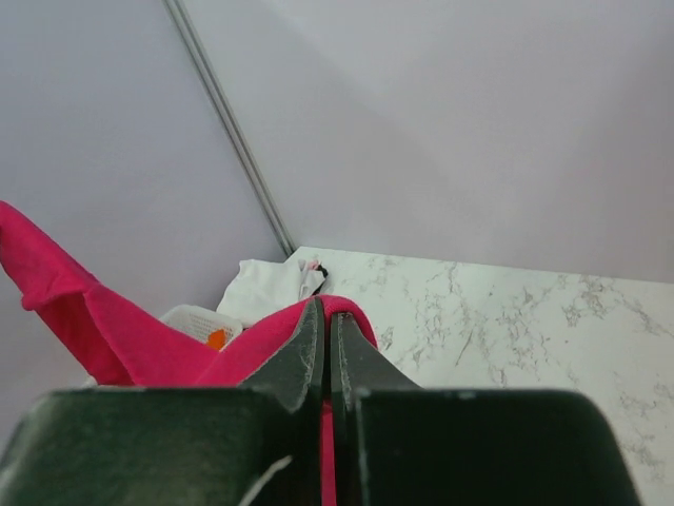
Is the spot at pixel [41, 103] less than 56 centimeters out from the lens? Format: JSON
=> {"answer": false}
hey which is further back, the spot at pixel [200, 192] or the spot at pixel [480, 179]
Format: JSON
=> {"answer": "spot at pixel [200, 192]"}
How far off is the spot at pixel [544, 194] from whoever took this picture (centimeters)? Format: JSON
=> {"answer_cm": 70.7}
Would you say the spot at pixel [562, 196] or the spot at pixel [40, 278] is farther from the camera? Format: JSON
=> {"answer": "spot at pixel [562, 196]"}
